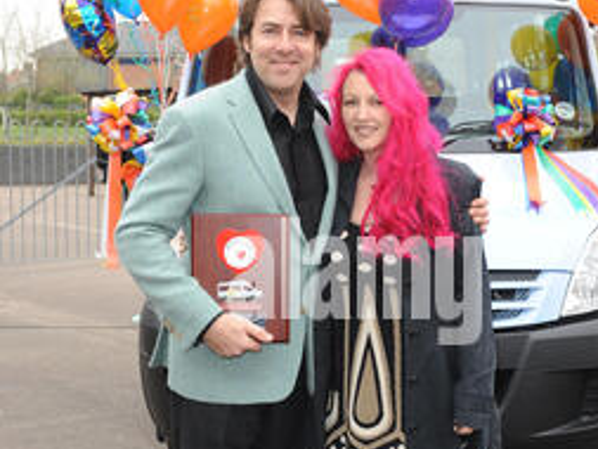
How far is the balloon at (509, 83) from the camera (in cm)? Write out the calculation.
Edge pixels: (489, 98), (528, 73)
Actual span ~ 19.9 cm
Apparent span = sqrt((528 - 489)**2 + (98 - 73)**2) = 46 px
Focal length ~ 1070 px
Distance = focal length * actual span / apparent span = 1070 * 19.9 / 46 = 462.9 cm
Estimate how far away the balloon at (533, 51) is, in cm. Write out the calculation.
Edge pixels: (530, 24), (530, 72)
Actual span ~ 21.8 cm
Apparent span = 72 - 24 = 48 px
Distance = focal length * actual span / apparent span = 1070 * 21.8 / 48 = 486.0 cm
